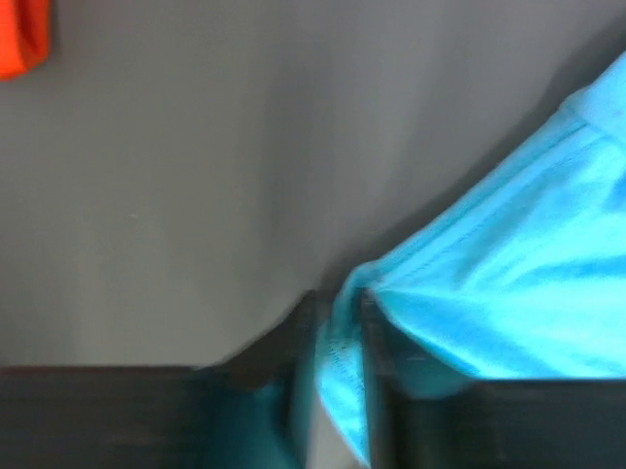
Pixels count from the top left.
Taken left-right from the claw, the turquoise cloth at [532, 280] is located 6.4 centimetres to the right.
